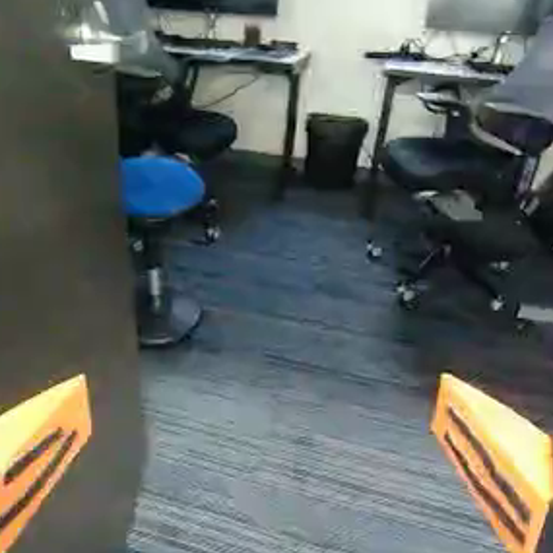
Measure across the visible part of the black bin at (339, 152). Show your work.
Actual span ≈ 30.7 cm
Opposite edges: (308, 149), (358, 155)
Span in pixels = sqrt((358 - 308)^2 + (155 - 149)^2) = 50 px
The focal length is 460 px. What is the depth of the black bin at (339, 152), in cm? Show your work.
Distance from the camera = focal length * actual span / span in pixels = 460 * 30.7 / 50 = 282.4 cm
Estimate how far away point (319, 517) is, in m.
1.105
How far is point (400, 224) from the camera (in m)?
2.499
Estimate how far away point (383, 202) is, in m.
2.735
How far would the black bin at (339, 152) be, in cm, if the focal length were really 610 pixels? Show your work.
Distance from the camera = focal length * actual span / span in pixels = 610 * 30.7 / 50 = 374.5 cm
